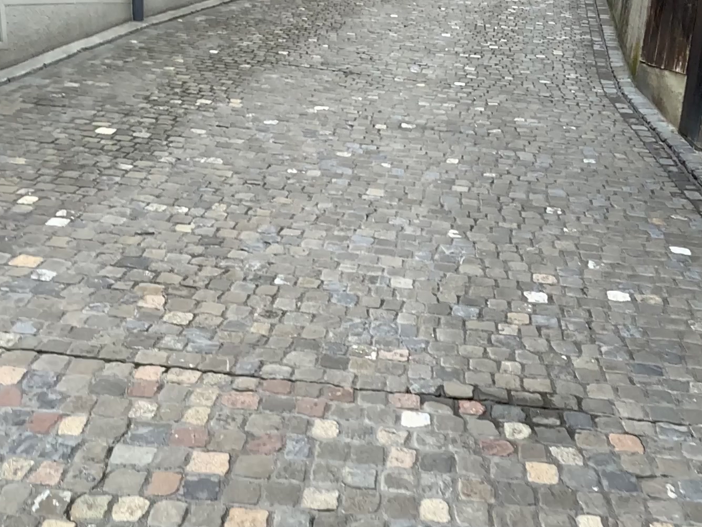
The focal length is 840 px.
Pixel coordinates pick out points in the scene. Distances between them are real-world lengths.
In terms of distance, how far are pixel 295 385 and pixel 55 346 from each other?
2.64ft

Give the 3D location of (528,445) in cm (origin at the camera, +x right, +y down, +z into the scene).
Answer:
(52, 53, 242)

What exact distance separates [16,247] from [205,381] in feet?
4.21

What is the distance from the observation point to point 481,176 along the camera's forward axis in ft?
15.3

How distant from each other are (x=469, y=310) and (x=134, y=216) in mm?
1586

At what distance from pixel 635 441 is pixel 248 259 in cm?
170

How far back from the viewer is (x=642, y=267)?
3.72 m

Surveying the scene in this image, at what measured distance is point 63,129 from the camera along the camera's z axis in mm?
5024

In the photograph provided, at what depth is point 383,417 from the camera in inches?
97.8

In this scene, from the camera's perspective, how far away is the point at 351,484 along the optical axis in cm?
220

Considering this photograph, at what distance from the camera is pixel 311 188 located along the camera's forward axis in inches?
171

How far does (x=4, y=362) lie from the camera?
8.64 ft

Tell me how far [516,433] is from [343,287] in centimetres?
107

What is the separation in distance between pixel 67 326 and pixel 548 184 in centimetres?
279

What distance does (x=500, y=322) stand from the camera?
3130mm

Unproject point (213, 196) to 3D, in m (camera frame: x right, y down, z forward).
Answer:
(-0.67, -0.32, 4.11)

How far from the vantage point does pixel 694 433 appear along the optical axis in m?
2.53

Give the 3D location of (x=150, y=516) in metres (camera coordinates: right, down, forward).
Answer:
(-0.49, 0.62, 2.04)
